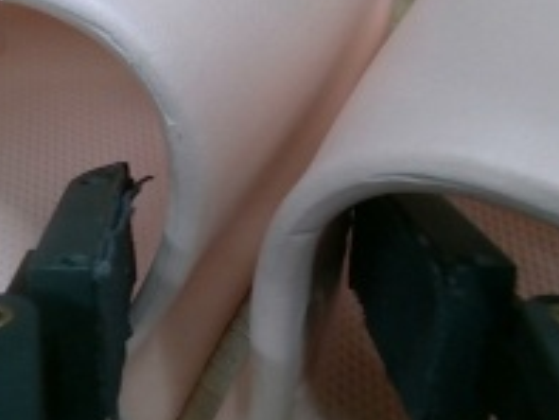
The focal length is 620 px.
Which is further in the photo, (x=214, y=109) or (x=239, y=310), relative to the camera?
(x=239, y=310)

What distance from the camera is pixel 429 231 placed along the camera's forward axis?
8.2 centimetres

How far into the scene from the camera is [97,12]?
0.242ft

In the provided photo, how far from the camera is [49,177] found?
0.149 m

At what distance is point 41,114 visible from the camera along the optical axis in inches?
6.20

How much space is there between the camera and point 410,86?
83 millimetres

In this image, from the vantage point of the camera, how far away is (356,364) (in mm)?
113

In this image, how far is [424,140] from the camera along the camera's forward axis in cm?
7.1

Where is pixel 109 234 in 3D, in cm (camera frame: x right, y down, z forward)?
(-2.3, 0.3, 8.0)

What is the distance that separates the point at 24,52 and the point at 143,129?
0.135 ft

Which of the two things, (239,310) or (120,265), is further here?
(239,310)

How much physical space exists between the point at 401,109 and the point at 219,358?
0.066 m

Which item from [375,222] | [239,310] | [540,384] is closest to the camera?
[540,384]

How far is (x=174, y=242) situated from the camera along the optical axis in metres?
0.087

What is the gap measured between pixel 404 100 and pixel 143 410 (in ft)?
0.202

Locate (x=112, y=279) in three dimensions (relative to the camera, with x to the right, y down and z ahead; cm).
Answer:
(-2.1, 0.9, 7.6)

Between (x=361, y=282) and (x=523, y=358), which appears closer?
(x=523, y=358)

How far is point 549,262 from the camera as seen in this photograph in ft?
0.422

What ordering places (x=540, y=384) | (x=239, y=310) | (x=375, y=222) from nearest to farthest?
(x=540, y=384), (x=375, y=222), (x=239, y=310)

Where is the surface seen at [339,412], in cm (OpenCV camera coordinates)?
(1.0, 3.4, 10.9)

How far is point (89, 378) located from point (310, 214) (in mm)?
34

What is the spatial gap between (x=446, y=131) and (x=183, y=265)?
4.1cm
